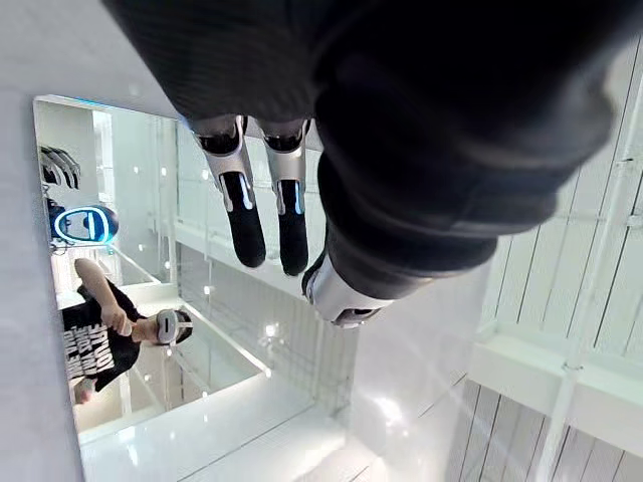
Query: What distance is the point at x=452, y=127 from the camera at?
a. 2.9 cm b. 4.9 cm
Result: b
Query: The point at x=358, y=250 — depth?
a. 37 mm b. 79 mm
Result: b
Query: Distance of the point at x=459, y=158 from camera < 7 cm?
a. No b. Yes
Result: b
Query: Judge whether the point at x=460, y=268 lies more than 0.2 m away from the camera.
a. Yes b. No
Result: b
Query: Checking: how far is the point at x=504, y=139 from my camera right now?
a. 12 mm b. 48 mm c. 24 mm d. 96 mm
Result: b
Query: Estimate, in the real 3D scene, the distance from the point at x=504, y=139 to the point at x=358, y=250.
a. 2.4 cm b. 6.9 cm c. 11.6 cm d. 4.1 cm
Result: d
